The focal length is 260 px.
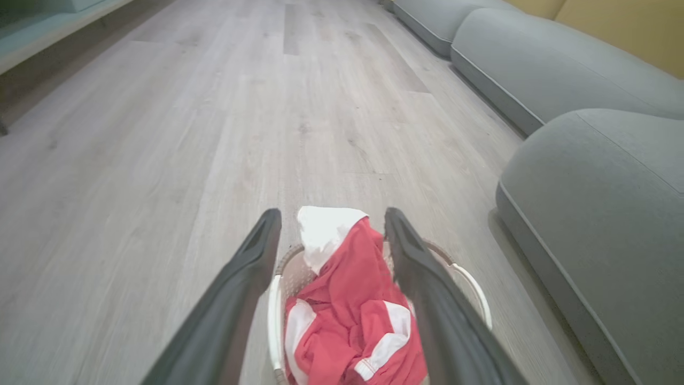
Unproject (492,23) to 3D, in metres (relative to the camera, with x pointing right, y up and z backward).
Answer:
(0.789, 0.822, -1.300)

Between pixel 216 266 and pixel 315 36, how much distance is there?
166.4 cm

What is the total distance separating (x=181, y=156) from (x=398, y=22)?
242.2cm

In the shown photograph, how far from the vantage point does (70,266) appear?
49.3 cm

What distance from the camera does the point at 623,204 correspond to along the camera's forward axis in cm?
41.1

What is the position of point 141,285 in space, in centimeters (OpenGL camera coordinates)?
(-38.2, -19.7, -49.2)

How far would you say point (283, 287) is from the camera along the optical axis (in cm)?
40.4

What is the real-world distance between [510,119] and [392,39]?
46.60 inches

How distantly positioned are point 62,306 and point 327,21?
7.394 ft

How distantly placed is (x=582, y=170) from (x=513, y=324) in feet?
1.115

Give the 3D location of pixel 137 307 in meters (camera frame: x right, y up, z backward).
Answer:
(-0.369, -0.227, -0.464)

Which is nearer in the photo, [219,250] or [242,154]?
[219,250]

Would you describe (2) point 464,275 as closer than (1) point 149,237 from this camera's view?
Yes

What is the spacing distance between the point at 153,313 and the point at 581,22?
2.268 metres

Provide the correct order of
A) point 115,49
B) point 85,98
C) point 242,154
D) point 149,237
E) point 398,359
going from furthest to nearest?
point 115,49 → point 85,98 → point 242,154 → point 149,237 → point 398,359

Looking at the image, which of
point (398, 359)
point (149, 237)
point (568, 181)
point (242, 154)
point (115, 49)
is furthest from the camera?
point (115, 49)

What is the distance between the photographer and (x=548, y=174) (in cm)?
54.0

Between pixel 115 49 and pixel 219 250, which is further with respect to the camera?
pixel 115 49

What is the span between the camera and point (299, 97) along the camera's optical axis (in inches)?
43.47

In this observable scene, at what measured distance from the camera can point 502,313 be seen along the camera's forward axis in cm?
54.7

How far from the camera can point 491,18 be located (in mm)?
1324

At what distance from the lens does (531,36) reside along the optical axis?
1083 millimetres

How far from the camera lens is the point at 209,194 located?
2.195ft
